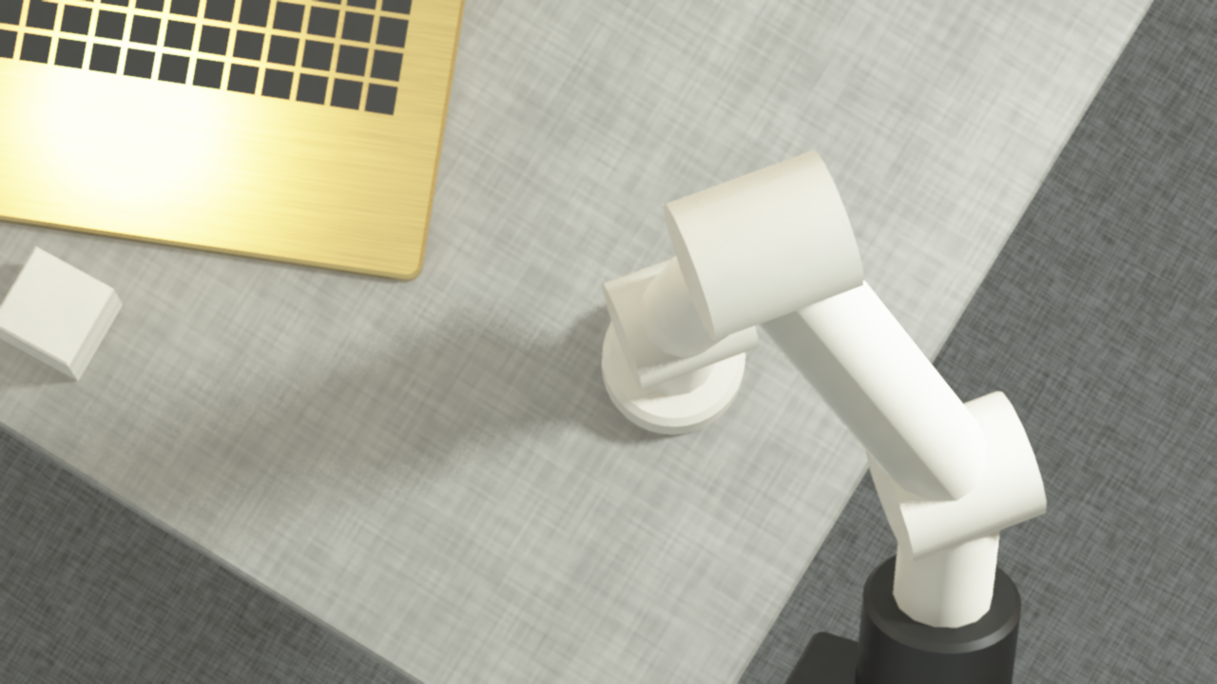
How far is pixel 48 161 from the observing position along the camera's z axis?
2.164m

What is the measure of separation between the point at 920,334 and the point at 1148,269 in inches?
29.90

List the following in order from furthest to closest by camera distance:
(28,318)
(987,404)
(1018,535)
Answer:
(1018,535) > (28,318) > (987,404)

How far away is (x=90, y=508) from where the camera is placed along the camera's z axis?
2.850 m

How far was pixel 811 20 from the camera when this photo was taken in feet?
7.204

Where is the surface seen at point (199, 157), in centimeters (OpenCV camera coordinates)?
(-22.2, -10.0, 216.6)

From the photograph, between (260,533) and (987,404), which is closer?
(987,404)

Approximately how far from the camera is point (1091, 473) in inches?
112.69

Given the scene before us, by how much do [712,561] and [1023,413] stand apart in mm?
771

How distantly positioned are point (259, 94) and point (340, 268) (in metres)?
0.106

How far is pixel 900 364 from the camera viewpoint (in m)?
1.653

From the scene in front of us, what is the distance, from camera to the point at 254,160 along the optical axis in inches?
85.27

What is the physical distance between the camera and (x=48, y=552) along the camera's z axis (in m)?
2.844

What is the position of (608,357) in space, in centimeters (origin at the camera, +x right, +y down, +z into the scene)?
(0.0, 0.8, 212.6)

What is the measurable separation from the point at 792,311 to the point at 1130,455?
4.354 feet

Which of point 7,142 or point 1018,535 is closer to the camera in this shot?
point 7,142

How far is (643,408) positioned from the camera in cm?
212.0

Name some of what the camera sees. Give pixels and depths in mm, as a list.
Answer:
- block (57,313): 2113 mm
